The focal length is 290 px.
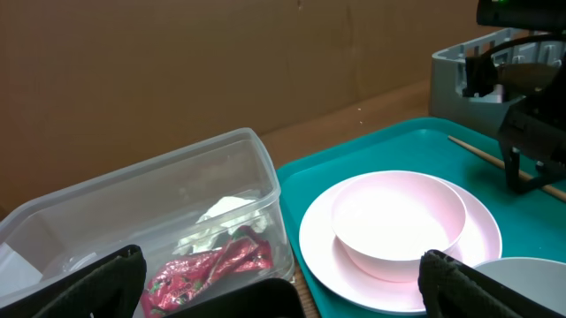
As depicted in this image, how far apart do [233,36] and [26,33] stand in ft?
1.083

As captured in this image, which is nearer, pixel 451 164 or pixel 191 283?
pixel 191 283

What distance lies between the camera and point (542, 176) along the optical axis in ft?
0.923

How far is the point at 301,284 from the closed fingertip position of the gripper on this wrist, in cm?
20.8

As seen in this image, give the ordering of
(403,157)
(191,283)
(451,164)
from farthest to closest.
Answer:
(403,157)
(451,164)
(191,283)

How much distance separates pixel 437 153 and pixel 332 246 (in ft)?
0.742

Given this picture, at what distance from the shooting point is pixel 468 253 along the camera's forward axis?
0.252 meters

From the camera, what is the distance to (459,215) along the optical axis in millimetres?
258

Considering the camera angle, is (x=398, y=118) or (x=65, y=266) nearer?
(x=65, y=266)

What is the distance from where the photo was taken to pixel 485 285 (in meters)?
0.068

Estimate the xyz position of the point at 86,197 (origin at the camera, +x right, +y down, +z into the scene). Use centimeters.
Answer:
(-25.9, 4.9, 37.4)

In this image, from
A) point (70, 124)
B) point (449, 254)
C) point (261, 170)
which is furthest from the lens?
point (70, 124)

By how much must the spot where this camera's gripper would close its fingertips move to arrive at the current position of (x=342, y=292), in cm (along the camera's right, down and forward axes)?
(5.2, 8.1, 15.1)

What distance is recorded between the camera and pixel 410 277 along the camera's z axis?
0.779ft

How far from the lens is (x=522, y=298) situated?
0.063 m

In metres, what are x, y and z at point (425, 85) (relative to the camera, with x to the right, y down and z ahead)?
(0.320, -0.168, 0.643)

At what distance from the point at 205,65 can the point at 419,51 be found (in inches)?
18.47

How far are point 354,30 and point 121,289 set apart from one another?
616 mm

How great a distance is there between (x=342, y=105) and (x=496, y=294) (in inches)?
24.00

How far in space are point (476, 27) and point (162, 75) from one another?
0.696 meters

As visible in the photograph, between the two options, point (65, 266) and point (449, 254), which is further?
point (65, 266)

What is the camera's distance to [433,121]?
0.466m

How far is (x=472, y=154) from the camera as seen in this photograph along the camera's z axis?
0.388 meters

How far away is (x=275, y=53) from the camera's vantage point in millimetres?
563

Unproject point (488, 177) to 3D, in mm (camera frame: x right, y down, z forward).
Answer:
(247, 22, 343)

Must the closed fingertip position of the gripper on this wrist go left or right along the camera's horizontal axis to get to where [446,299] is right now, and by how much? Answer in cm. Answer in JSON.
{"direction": "right", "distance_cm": 4.7}

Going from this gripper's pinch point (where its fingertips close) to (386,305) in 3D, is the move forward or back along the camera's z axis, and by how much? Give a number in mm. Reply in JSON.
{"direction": "forward", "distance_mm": 136}
